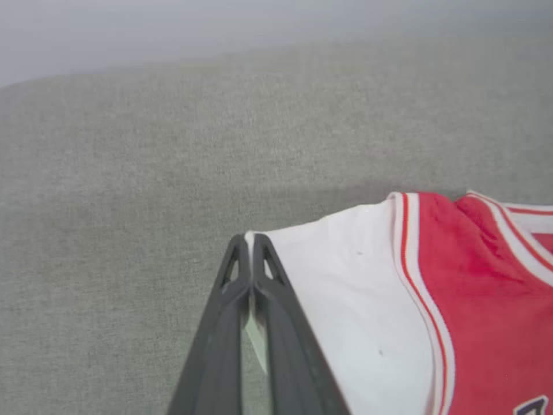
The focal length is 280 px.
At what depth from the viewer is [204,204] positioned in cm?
21.1

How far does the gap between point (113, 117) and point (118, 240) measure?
9.7 cm

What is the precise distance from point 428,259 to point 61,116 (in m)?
0.288

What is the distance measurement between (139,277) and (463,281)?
0.219 meters

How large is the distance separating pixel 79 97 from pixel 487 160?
1.114 ft

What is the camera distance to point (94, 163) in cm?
20.5

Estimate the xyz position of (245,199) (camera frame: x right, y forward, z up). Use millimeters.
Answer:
(-25, 215, 7)

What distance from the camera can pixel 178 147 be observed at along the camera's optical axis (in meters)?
0.216

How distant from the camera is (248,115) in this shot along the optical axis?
0.228 meters

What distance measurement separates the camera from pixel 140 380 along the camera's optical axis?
184 mm

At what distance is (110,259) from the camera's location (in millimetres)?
196

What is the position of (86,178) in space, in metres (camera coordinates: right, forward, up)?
(-0.145, 0.203, 0.022)

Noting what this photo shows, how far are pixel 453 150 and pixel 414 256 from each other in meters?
0.114

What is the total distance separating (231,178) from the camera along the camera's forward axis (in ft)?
0.715

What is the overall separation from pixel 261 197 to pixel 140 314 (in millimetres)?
119

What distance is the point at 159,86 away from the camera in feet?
0.726

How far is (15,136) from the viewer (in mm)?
198

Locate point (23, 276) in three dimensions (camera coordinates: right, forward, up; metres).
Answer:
(-0.182, 0.185, -0.050)
